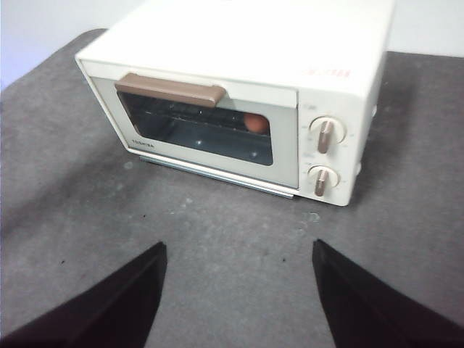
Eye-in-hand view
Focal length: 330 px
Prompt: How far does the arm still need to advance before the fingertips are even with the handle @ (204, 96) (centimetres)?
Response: 24.5 centimetres.

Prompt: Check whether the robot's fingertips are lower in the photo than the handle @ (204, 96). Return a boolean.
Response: True.

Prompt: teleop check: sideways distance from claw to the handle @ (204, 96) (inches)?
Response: Left: 1.4 inches.

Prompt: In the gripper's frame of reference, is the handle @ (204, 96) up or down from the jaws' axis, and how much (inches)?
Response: Up: 0.9 inches.

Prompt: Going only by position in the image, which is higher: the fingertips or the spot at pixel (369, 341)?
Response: The fingertips.

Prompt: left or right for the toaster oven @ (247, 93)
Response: Right.

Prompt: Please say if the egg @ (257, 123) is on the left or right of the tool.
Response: Right.

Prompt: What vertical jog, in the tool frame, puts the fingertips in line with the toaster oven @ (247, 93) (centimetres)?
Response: Up: 2.5 centimetres.

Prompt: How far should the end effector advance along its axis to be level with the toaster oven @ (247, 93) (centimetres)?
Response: 25.0 centimetres.

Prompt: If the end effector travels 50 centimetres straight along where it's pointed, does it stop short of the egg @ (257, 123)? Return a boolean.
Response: False

